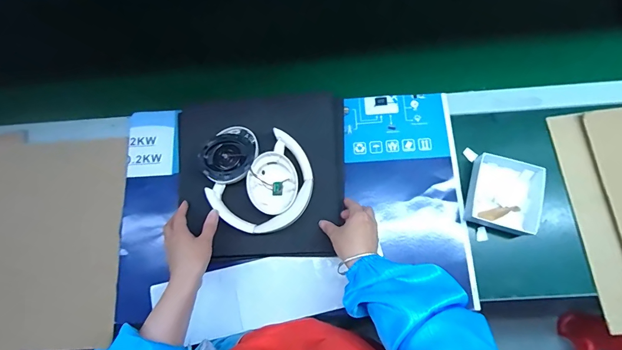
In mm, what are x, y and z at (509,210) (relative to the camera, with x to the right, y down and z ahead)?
(313, 55, 538)

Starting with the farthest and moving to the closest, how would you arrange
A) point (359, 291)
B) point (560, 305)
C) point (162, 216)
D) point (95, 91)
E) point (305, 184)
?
point (560, 305), point (95, 91), point (162, 216), point (305, 184), point (359, 291)

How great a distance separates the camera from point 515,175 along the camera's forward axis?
1.783 feet

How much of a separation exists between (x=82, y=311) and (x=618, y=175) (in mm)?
1124

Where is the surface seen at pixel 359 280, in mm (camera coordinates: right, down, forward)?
(56, 121, 394)

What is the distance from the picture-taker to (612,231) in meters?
0.523

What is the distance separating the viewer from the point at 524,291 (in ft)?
1.703

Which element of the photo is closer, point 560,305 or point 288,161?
point 288,161

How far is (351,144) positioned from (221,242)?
10.40 inches

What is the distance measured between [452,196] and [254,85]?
456 mm

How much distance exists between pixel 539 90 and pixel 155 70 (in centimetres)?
97.8

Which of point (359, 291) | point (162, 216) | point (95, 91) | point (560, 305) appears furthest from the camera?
point (560, 305)

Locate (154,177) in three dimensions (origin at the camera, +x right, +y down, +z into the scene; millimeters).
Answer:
(-270, 5, 586)

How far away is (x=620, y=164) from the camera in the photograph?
0.634 metres

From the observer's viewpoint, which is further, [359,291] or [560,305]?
[560,305]

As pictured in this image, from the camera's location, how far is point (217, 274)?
1.764ft

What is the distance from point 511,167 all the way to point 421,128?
0.499 feet

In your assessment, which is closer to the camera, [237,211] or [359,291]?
[359,291]

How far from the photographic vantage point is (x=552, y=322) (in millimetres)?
1185

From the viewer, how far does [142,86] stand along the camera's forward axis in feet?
3.518

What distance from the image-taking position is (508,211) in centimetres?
53.8

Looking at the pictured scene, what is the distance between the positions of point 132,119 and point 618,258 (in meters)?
0.823

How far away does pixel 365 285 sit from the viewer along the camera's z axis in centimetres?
38.8
